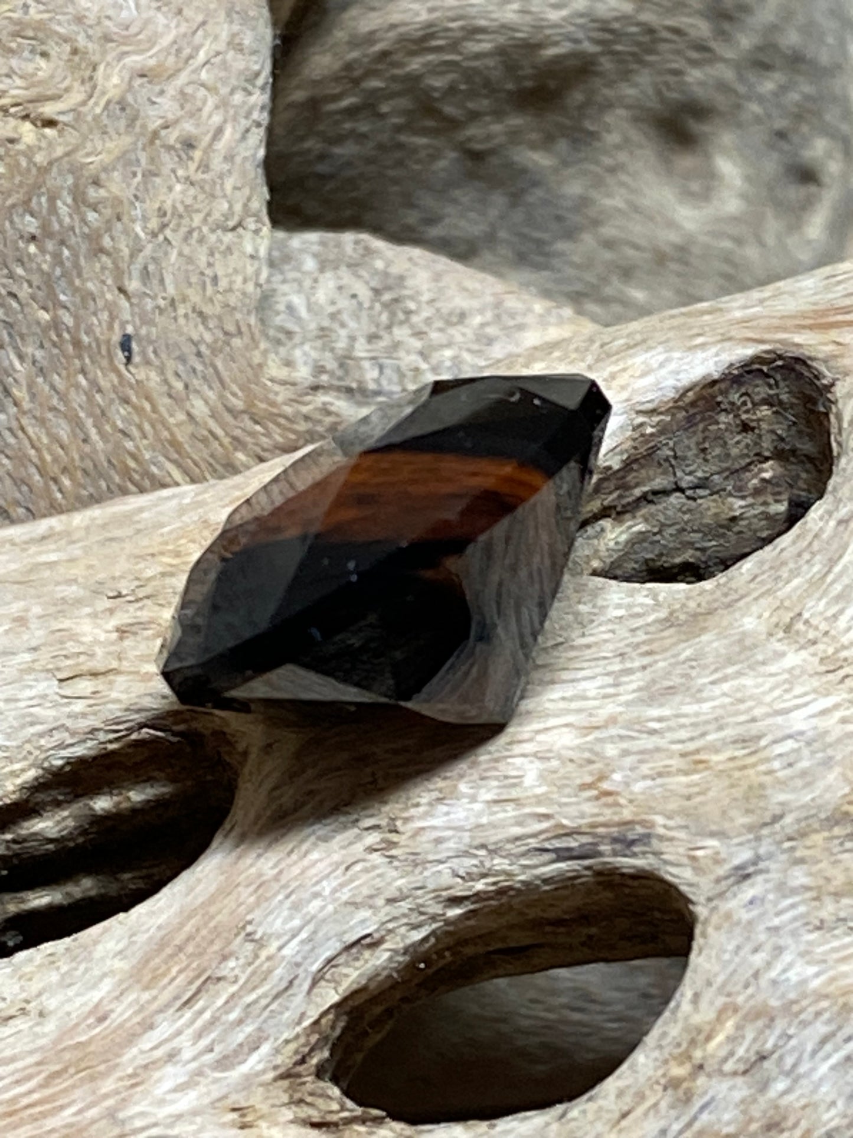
The faceted obsidian stone appears at a camera distance of 8.4cm.
A gripper closing on the faceted obsidian stone needs an opening of about 1.3cm.
The maximum extent of the faceted obsidian stone is roughly 2.0cm.
